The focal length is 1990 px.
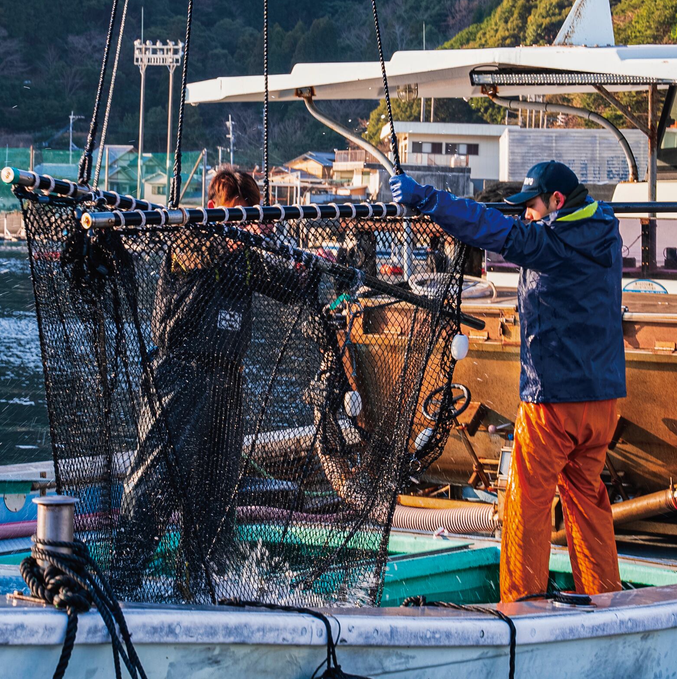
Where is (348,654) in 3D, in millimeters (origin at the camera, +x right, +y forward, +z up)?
(30, 6091, -961)

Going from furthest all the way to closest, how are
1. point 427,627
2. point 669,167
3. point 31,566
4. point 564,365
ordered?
point 669,167
point 564,365
point 427,627
point 31,566

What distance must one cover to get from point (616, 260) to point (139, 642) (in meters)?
4.13

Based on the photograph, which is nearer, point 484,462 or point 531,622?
point 531,622

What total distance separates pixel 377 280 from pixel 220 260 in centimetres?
150

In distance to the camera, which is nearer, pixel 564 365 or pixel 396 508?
pixel 564 365

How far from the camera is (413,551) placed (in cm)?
1194

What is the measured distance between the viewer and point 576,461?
8.93 metres

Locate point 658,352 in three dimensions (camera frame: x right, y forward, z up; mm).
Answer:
(1919, 11944, -78)

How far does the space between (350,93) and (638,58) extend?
3985 mm

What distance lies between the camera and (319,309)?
7.98 m

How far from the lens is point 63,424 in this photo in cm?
711

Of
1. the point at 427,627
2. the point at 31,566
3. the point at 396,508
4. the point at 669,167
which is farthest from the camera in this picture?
the point at 669,167

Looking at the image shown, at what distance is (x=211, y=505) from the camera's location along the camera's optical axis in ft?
24.6

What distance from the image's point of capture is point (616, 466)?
12784 mm

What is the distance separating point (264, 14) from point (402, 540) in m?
4.75

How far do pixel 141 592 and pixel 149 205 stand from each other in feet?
4.55

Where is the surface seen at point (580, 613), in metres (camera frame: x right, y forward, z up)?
(0.87, 7.20, -0.99)

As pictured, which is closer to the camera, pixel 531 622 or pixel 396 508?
pixel 531 622

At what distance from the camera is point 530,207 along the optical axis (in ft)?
29.4

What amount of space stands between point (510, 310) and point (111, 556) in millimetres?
6226

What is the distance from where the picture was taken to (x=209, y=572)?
7362mm

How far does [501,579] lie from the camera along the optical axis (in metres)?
8.86
